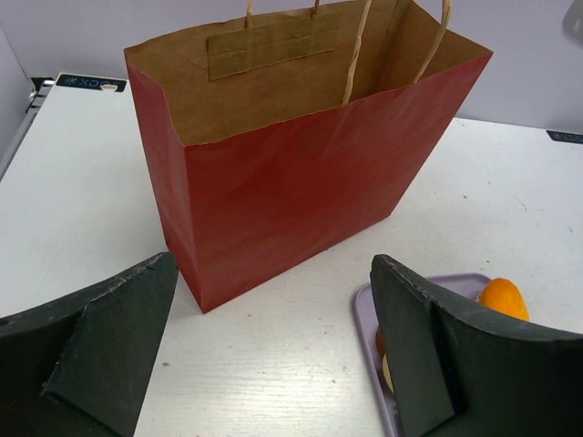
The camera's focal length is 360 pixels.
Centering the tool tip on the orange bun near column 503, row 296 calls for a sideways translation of 277 mm to the right.
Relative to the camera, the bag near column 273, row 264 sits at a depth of 425 mm.
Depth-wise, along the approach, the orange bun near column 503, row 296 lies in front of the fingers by 128 mm.
